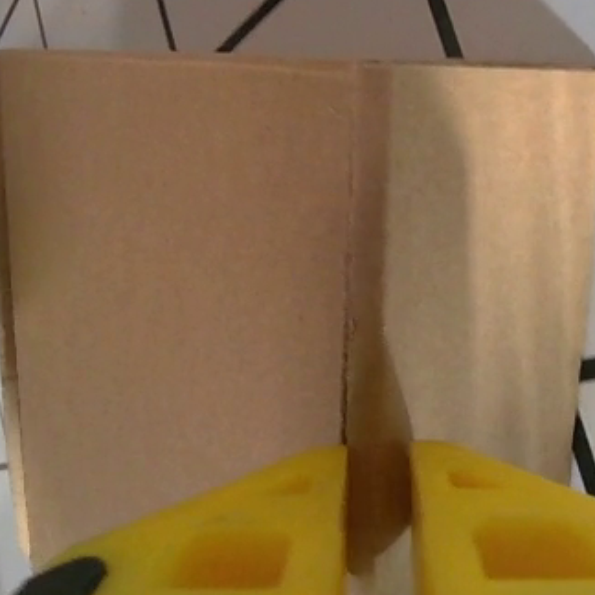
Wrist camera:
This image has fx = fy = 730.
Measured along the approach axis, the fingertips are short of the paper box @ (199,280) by 32 millimeters.
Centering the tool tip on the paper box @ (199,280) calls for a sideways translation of 29 millimeters to the left.
